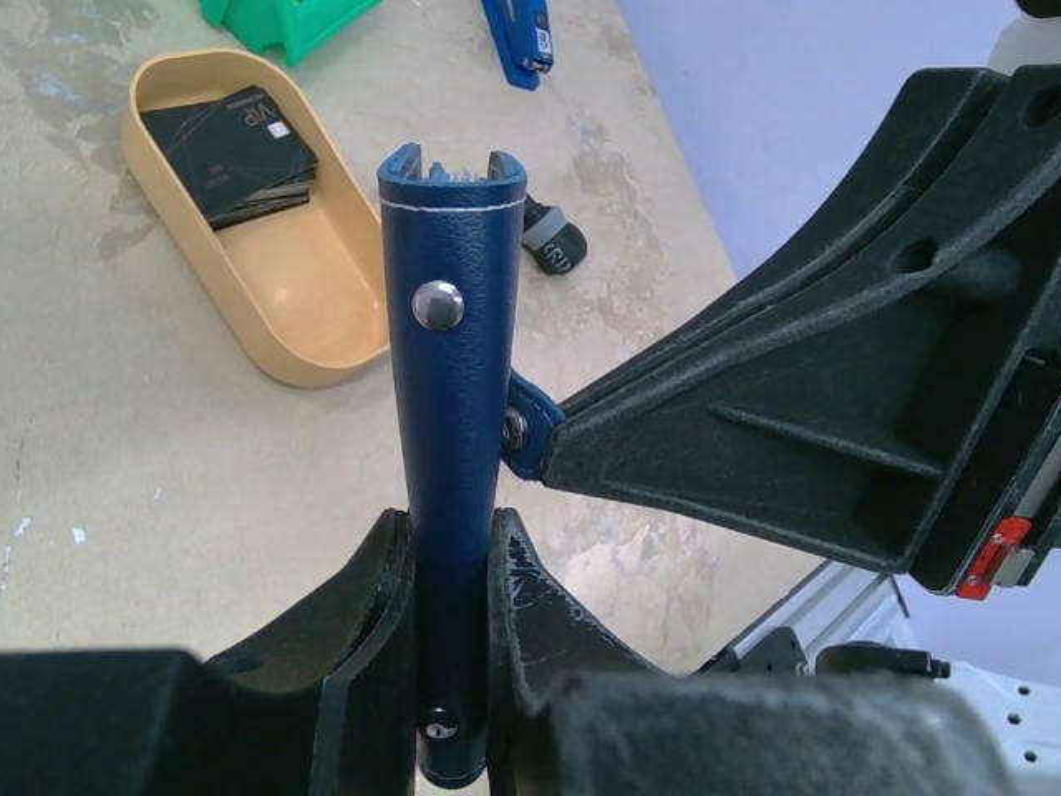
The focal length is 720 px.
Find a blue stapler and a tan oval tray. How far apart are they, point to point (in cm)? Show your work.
Blue stapler: at (523, 37), depth ~ 58.5 cm
Tan oval tray: at (287, 266), depth ~ 41.4 cm
Gap in the image plane ~ 26.5 cm
Depth gap = 58.5 - 41.4 = 17.1 cm
Distance = sqrt(gap in the image plane**2 + depth gap**2) = sqrt(26.5**2 + 17.1**2) = 31.5 cm
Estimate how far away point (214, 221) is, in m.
0.377
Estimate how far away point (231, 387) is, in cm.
37.9
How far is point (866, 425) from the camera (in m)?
0.148
